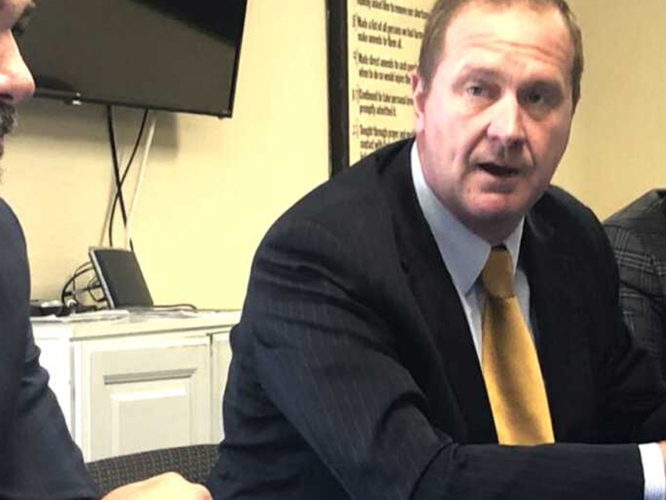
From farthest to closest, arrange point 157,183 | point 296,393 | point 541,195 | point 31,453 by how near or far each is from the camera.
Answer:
point 157,183 → point 541,195 → point 296,393 → point 31,453

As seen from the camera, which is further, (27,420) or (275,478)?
(275,478)

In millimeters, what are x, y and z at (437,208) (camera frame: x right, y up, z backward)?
(144, 57, -2274)

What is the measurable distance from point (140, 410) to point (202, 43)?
4.23 feet

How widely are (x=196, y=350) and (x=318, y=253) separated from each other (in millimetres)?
1610

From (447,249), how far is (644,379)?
420 millimetres

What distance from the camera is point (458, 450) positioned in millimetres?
1901

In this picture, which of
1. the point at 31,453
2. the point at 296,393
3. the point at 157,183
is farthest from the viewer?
the point at 157,183

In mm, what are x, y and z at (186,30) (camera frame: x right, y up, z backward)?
(-380, 570, -4327)

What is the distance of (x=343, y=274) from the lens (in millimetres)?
2053

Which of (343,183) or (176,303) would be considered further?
(176,303)

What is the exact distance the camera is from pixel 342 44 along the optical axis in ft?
16.8

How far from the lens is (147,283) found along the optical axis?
4261mm

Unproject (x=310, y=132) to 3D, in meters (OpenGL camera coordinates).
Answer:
(-0.07, 0.36, -5.03)

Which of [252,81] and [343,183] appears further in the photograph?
[252,81]

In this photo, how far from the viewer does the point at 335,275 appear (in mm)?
2055

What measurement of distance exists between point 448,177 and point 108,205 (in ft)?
6.68

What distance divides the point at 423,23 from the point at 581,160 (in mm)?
1837

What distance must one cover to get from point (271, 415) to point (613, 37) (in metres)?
5.03

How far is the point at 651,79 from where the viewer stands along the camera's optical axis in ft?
22.2

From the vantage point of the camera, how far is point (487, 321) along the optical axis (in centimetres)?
226

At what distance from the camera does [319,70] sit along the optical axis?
16.7 feet

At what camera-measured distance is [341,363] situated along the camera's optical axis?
198 cm
